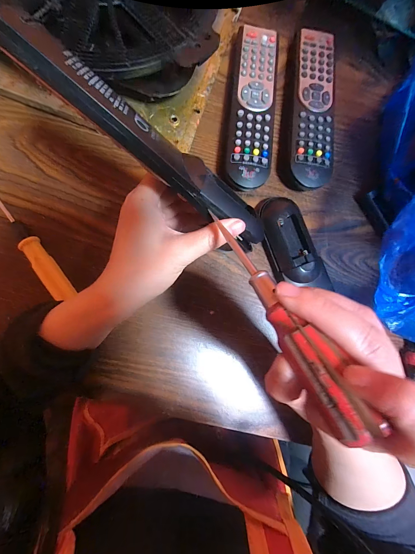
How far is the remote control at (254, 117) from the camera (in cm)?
28.4
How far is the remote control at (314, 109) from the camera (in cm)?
29.0
